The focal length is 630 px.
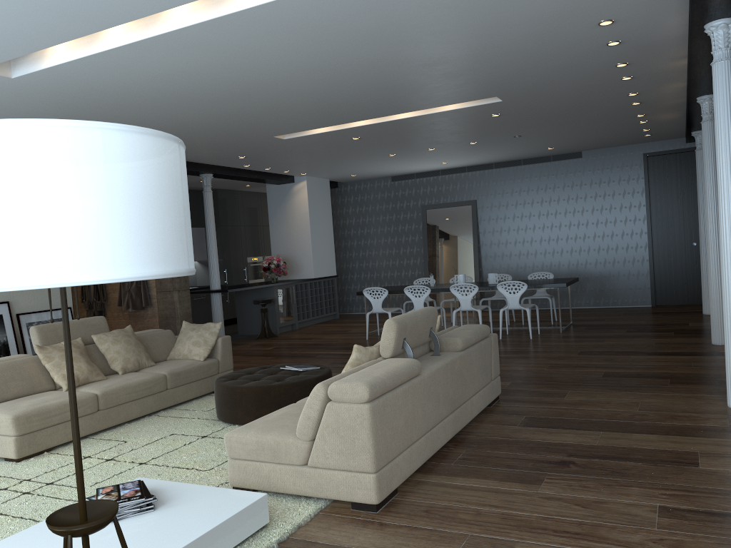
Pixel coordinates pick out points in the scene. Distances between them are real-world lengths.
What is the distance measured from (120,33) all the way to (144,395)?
3.10 metres

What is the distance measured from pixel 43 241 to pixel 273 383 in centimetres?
401

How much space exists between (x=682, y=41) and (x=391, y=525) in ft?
15.6

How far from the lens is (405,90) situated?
21.1ft

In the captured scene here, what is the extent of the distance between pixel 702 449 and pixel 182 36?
4.41 metres

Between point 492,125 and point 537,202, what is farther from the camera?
point 537,202

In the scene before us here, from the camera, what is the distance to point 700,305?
1123 centimetres

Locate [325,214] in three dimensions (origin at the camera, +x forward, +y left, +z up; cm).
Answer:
(1328, 85, 125)

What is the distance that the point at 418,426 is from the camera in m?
3.87

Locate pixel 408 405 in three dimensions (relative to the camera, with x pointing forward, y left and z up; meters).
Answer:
(3.75, -0.26, -0.78)

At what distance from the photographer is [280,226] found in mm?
13034

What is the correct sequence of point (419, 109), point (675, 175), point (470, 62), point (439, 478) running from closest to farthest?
point (439, 478)
point (470, 62)
point (419, 109)
point (675, 175)

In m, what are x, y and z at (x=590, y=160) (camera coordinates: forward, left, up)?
(11.99, -4.25, 2.16)

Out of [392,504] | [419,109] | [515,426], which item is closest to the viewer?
[392,504]

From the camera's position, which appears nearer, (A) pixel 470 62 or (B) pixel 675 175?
(A) pixel 470 62

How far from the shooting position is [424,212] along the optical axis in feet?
44.3

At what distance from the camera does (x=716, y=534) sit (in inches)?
112

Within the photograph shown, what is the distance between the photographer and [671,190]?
1148cm

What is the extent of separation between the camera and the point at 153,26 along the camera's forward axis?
4412mm

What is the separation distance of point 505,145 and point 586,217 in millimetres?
2638

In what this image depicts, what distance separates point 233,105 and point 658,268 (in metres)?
8.64

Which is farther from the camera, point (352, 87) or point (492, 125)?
point (492, 125)

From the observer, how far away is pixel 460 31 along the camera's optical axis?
4795 mm
